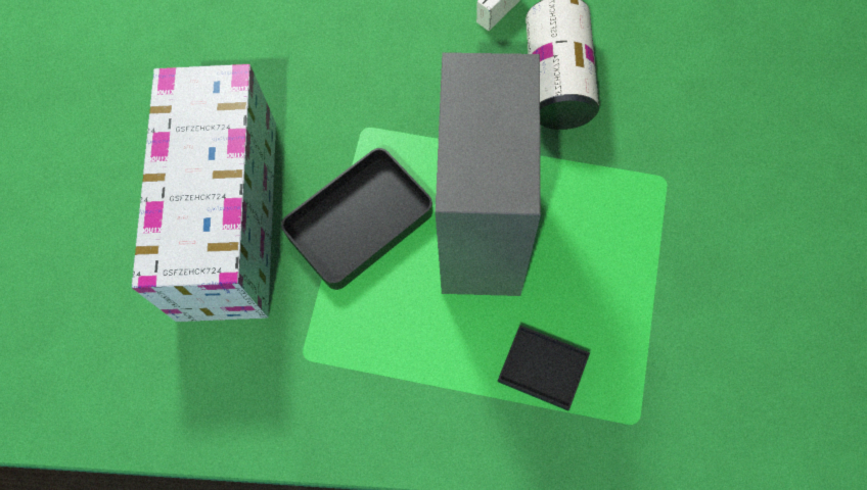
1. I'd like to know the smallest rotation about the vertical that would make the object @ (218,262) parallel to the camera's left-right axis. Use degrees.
88
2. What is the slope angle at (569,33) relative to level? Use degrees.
10
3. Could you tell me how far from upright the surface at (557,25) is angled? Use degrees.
79
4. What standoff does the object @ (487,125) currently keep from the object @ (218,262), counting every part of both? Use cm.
17
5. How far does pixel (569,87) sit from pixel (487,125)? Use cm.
20
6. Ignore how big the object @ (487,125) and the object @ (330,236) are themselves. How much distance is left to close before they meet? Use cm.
1
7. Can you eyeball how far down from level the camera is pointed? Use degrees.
70
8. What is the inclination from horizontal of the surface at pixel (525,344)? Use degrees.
0
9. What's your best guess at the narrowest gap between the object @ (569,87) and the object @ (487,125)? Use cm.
4
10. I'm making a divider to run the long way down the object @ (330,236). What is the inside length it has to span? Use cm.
13
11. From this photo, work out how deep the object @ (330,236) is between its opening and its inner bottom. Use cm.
2
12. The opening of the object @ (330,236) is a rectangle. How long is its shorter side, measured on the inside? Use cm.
8
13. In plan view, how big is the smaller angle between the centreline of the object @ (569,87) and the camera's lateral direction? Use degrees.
89
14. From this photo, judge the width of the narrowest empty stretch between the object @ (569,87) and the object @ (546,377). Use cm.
21
